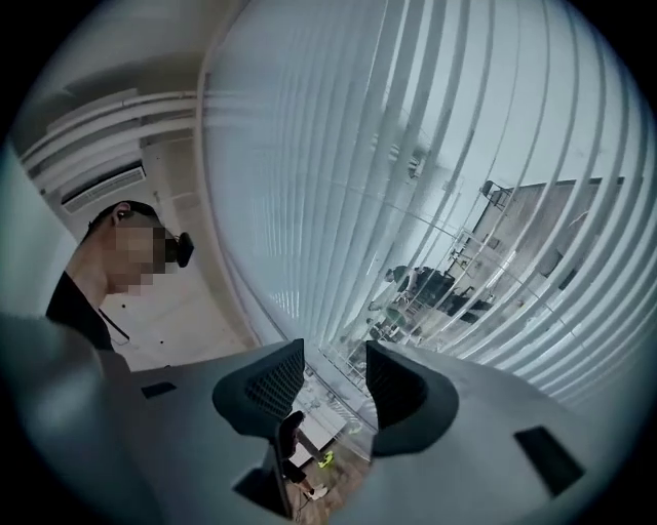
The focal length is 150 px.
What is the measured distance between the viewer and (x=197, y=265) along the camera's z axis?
1.710 metres

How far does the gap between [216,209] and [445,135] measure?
1.055 metres

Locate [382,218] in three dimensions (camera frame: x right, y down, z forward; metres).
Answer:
(0.057, -0.047, 0.160)

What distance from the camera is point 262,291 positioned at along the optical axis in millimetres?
593

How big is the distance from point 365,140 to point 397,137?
1.34 inches

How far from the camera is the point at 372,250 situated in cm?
18.3

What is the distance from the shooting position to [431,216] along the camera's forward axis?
0.127m

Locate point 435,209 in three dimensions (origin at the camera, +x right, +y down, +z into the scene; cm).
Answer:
(9.7, -4.8, 12.2)

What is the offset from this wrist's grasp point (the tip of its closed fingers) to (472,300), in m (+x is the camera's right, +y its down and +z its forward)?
(0.155, -0.013, 0.018)

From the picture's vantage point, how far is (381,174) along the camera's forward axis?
14.1 centimetres

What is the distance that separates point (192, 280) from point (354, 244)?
2.494 m

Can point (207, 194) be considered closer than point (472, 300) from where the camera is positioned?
No

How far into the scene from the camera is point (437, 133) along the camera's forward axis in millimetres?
91

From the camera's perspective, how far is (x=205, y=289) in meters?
1.924

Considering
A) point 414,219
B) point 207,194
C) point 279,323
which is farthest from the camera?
point 207,194

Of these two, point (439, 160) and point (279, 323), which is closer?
point (439, 160)

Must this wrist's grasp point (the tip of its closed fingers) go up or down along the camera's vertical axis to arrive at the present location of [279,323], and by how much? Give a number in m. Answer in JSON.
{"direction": "down", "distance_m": 0.178}

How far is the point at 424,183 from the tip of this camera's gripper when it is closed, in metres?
0.156

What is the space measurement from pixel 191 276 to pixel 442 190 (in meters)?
2.570

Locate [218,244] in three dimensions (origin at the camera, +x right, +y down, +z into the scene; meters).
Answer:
(-0.934, -0.150, 1.129)

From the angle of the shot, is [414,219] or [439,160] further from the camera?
[414,219]

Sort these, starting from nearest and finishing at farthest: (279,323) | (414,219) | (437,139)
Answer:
(437,139)
(414,219)
(279,323)

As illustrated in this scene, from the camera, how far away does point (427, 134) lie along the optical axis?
0.097 metres

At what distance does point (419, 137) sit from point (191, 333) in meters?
3.340

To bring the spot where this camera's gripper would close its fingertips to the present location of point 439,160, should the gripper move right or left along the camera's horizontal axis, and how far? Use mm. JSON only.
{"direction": "right", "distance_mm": 100}

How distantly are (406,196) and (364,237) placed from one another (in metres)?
0.067

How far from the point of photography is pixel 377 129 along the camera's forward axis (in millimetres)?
122
